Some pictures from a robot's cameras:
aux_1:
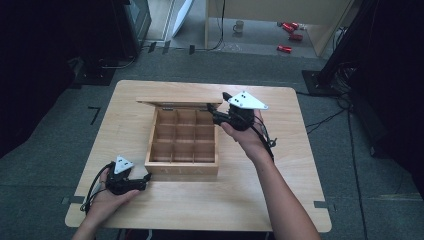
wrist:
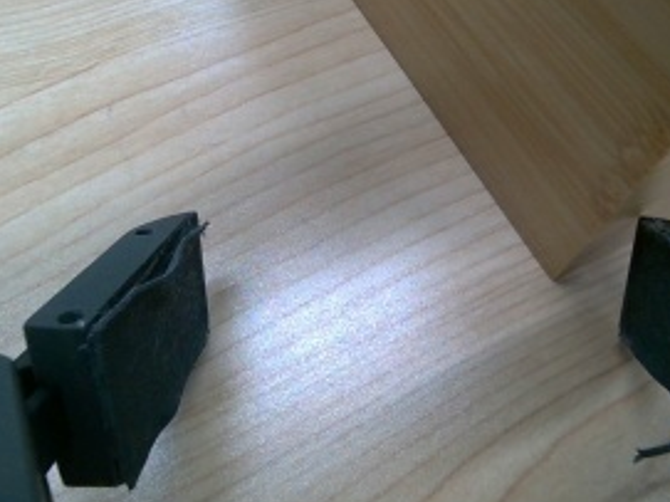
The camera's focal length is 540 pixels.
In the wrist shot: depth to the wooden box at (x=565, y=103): 0.083 m
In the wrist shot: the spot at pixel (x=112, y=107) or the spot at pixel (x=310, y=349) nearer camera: The spot at pixel (x=310, y=349)
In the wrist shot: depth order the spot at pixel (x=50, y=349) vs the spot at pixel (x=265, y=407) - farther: The spot at pixel (x=265, y=407)
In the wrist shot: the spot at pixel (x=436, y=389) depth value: 0.099 m
